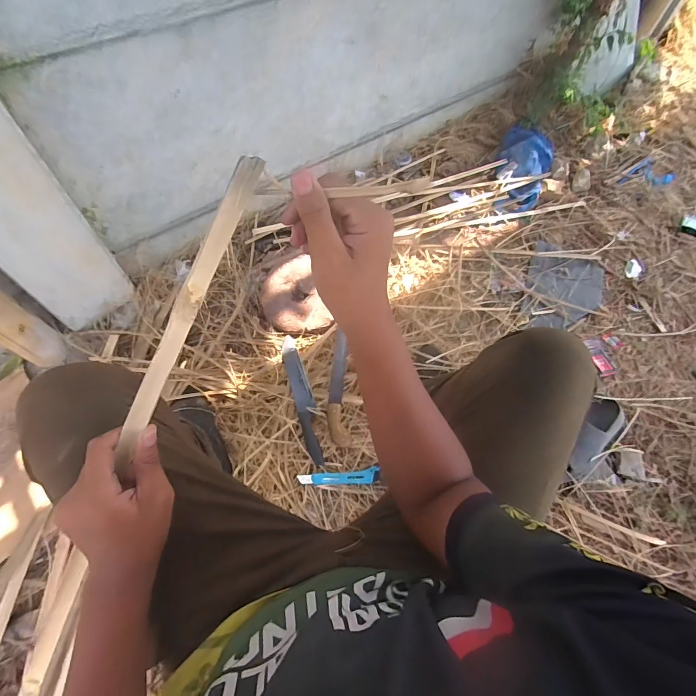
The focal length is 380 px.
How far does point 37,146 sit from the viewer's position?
68.9 cm

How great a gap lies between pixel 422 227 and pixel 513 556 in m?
1.03

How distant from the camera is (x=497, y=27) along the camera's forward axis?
1124mm

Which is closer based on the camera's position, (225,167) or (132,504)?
(132,504)

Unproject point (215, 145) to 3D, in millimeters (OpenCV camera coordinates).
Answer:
(-317, -486, 907)

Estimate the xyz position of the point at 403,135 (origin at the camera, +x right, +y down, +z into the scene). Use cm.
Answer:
(18.3, -70.1, 125.1)

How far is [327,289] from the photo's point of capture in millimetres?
293

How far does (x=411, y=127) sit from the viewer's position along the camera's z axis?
124.4 centimetres

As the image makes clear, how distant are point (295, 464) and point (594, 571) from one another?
0.64 metres

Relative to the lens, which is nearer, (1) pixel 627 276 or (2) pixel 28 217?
(2) pixel 28 217

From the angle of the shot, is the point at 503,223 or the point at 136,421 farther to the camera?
the point at 503,223

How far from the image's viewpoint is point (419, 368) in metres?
0.87

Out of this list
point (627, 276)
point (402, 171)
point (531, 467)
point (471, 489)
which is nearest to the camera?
point (471, 489)

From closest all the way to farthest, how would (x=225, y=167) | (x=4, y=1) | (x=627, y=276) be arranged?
(x=4, y=1), (x=225, y=167), (x=627, y=276)

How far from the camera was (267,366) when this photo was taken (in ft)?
2.91

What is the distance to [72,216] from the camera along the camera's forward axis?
2.497 ft

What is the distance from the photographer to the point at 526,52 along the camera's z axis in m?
1.23

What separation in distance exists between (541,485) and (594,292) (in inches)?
33.40

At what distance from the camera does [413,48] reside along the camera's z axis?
102.2 centimetres

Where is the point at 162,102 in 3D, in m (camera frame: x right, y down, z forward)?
(-0.376, -0.497, 0.767)

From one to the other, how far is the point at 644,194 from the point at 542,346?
3.762ft

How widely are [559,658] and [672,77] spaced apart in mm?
2040

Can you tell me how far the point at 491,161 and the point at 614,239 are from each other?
457 mm
